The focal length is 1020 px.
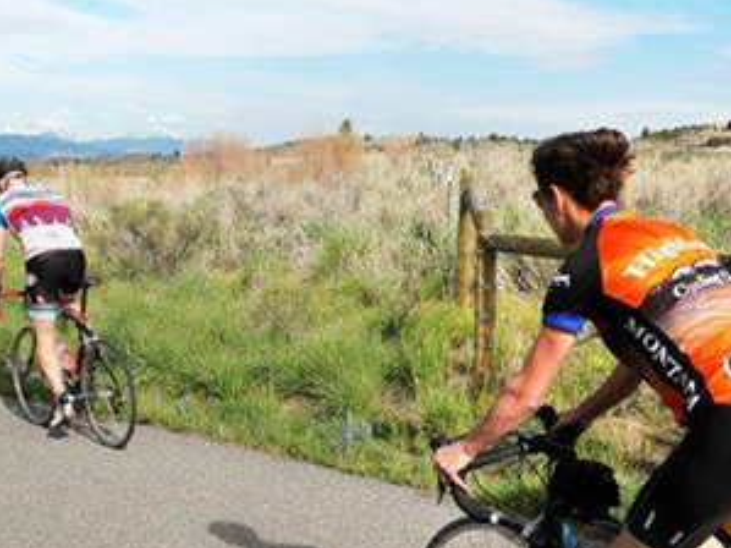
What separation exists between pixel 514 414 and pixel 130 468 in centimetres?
509

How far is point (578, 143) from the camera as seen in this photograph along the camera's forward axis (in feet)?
9.95

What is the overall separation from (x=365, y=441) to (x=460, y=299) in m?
2.26

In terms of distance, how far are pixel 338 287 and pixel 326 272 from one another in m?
1.13

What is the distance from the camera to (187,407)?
8.86 meters

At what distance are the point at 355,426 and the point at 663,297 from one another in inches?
203

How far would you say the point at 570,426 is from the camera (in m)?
3.35

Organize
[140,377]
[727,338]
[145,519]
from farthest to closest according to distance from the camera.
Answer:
1. [140,377]
2. [145,519]
3. [727,338]

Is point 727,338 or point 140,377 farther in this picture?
point 140,377

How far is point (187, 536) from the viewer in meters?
6.00

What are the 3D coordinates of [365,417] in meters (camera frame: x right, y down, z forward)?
(0.03, 1.13, 8.08)

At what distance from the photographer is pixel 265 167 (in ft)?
81.0

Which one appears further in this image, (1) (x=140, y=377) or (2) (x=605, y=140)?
(1) (x=140, y=377)

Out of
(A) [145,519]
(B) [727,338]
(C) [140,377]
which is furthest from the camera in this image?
(C) [140,377]

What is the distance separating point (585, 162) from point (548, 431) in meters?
0.94

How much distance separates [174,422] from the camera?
8.51m

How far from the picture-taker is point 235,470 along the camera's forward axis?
23.7ft

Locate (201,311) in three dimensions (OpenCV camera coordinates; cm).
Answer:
(-162, 43, 1124)

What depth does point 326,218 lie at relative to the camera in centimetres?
1632

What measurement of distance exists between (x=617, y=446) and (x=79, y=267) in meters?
4.44

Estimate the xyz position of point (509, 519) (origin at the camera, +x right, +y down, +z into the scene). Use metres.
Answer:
(0.51, 0.87, 3.50)

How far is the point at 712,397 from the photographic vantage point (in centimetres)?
272
